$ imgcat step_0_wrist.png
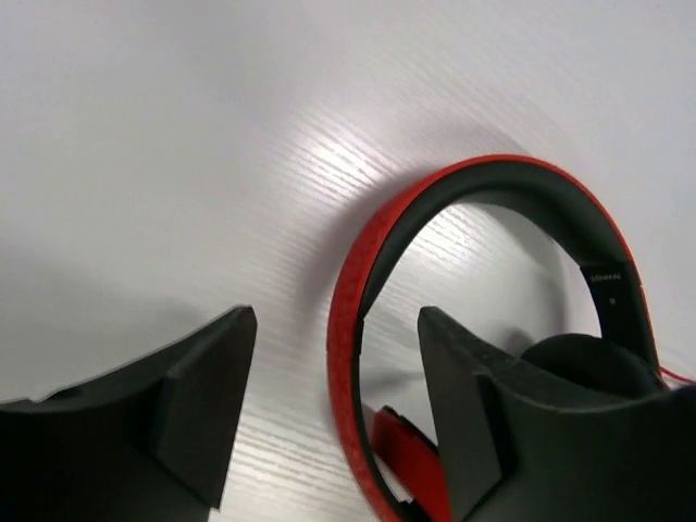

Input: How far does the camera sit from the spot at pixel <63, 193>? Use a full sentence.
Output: The estimated depth of the spot at pixel <63, 193> from the camera is 16.7 centimetres.
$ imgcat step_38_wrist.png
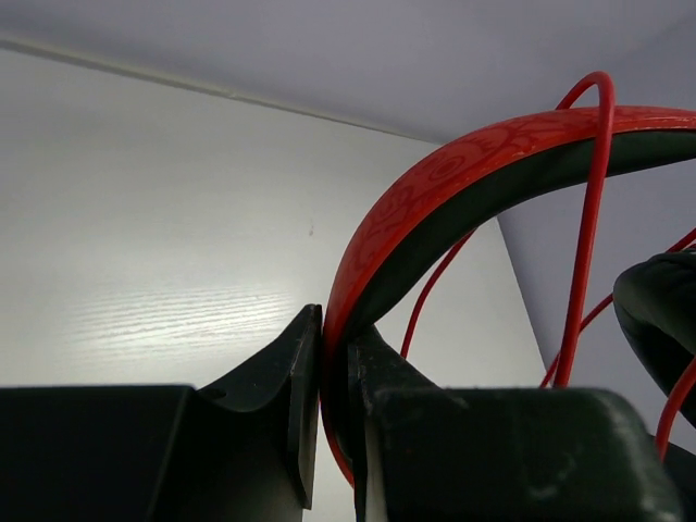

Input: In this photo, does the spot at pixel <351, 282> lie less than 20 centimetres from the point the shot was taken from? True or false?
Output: true
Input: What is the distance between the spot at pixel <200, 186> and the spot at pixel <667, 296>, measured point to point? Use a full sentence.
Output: A string stretched from the spot at pixel <200, 186> to the spot at pixel <667, 296> would measure 47.2 centimetres.
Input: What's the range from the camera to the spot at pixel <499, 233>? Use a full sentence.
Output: In camera coordinates, the spot at pixel <499, 233> has a depth of 84.3 centimetres.
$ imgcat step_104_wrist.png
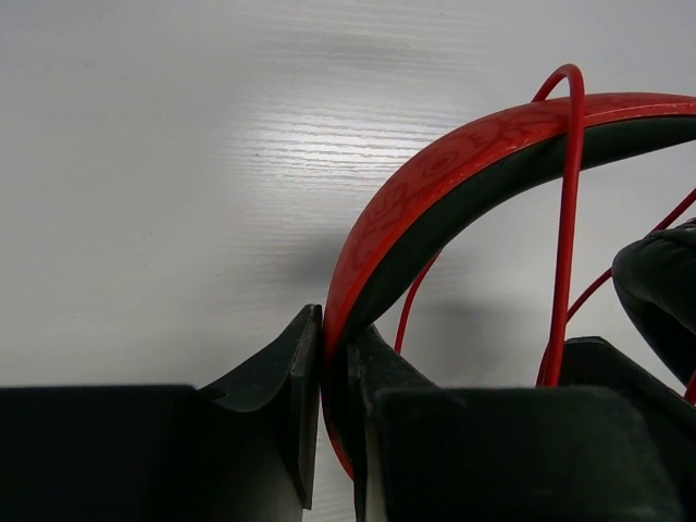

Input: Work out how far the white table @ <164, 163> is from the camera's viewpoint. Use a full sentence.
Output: Seen from the camera, the white table @ <164, 163> lies at a depth of 20.7 centimetres.
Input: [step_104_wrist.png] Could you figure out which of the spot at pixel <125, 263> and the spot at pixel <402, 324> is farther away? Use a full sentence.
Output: Between the spot at pixel <125, 263> and the spot at pixel <402, 324>, the one lying at greater depth is the spot at pixel <402, 324>.
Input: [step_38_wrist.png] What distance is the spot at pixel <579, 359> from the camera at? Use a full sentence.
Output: The depth at the spot at pixel <579, 359> is 75.3 centimetres.
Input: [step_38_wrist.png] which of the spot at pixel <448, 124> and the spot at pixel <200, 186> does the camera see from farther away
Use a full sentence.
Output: Of the spot at pixel <448, 124> and the spot at pixel <200, 186>, the camera is farther from the spot at pixel <448, 124>.
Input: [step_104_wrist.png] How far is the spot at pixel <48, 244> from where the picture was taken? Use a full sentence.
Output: The spot at pixel <48, 244> sits 19.5 centimetres from the camera.
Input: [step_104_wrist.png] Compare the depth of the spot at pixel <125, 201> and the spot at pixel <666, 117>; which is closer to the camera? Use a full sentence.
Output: Out of the spot at pixel <125, 201> and the spot at pixel <666, 117>, closest to the camera is the spot at pixel <666, 117>.
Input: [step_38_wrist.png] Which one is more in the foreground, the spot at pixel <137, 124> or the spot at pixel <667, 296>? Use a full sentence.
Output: Between the spot at pixel <667, 296> and the spot at pixel <137, 124>, the nearer to the camera turns out to be the spot at pixel <667, 296>.
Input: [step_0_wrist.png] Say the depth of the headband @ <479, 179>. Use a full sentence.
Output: The headband @ <479, 179> sits 19.1 centimetres from the camera.
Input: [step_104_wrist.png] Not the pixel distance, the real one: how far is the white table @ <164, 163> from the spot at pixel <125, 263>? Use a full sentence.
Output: The vector from the white table @ <164, 163> to the spot at pixel <125, 263> has a length of 5.2 centimetres.
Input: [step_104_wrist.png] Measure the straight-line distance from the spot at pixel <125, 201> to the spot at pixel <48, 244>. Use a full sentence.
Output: The actual distance between the spot at pixel <125, 201> and the spot at pixel <48, 244> is close to 3.9 centimetres.
